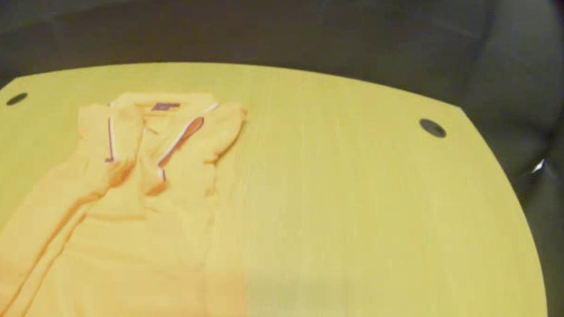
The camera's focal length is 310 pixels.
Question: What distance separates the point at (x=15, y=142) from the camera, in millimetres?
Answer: ~354 mm

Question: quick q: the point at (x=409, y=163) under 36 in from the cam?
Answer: yes

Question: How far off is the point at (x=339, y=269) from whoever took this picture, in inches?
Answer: ~10.1 in

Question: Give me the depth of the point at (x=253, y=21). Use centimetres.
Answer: ~57.0 cm

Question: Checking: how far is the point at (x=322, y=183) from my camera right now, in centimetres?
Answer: ~35.1 cm

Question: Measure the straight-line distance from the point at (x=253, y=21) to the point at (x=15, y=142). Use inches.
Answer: ~20.5 in

